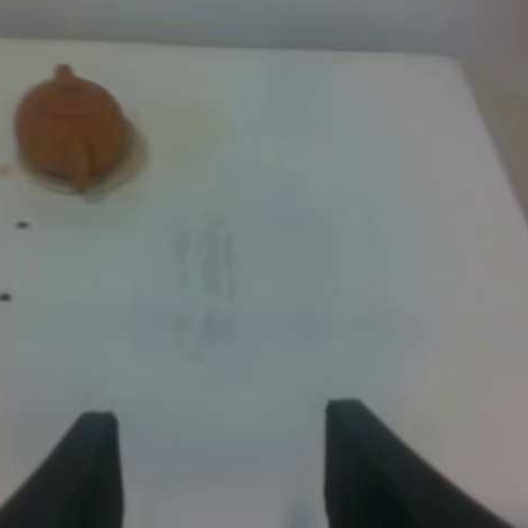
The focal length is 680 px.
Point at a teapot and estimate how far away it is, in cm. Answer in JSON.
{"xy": [69, 125], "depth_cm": 52.9}
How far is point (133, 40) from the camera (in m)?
0.78
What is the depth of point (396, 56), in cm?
72.0
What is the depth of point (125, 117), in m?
0.62
